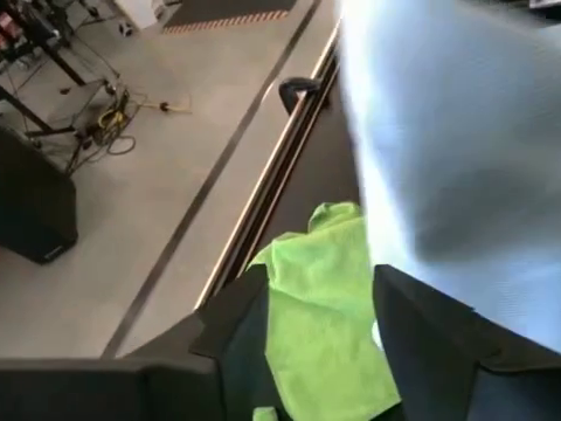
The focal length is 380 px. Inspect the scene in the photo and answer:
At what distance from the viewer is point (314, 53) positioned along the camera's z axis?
2.299m

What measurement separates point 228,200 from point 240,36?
1558mm

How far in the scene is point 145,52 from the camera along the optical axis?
3416 millimetres

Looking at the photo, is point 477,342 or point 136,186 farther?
point 136,186

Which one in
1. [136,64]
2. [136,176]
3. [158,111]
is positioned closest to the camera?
[136,176]

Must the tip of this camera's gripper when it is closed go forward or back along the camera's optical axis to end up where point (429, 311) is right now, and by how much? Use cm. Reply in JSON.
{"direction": "back", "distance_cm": 3.5}

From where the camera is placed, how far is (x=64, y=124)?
9.733 feet

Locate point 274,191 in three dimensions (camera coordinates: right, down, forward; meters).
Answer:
(-0.009, -0.027, 0.541)

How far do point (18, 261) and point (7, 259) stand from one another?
0.121 m

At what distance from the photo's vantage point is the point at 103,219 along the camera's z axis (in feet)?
7.408

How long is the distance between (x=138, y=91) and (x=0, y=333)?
6.314 feet

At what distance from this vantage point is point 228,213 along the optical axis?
184.0 cm

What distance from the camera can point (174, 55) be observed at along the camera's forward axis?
3.126 metres

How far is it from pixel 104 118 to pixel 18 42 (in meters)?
2.281

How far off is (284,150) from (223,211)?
1.326m

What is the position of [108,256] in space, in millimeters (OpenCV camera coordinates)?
(-924, 248, 2039)

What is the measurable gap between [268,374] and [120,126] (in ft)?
9.226

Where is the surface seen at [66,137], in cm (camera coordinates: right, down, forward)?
(-166.9, -56.8, 296.6)

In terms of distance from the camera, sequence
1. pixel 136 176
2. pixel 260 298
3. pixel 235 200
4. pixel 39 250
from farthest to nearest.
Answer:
pixel 136 176
pixel 39 250
pixel 235 200
pixel 260 298

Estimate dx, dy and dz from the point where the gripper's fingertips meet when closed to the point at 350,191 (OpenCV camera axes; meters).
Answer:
(0.078, -0.045, 0.383)

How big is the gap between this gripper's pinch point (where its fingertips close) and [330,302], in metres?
0.295

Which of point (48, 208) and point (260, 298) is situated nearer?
point (260, 298)

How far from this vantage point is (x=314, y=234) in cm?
41.4

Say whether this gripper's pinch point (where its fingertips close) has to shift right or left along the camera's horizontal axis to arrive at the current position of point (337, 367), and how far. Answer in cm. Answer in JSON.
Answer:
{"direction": "right", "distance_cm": 4.3}

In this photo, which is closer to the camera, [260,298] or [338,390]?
[260,298]

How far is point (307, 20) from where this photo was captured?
2.553m

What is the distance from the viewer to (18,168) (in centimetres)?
210.4
